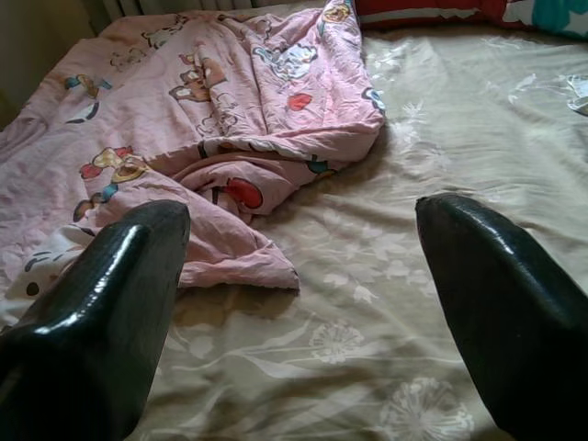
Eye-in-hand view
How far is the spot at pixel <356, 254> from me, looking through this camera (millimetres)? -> That's 499 mm.
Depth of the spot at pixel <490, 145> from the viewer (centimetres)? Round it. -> It's 62 cm away.
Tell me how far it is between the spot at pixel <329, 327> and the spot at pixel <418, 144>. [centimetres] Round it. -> 38 cm or so.
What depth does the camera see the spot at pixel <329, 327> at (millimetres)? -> Maybe 426 mm.
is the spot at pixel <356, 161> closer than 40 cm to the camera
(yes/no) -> No
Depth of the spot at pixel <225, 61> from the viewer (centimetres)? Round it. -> The spot at pixel <225, 61> sits about 98 cm away.
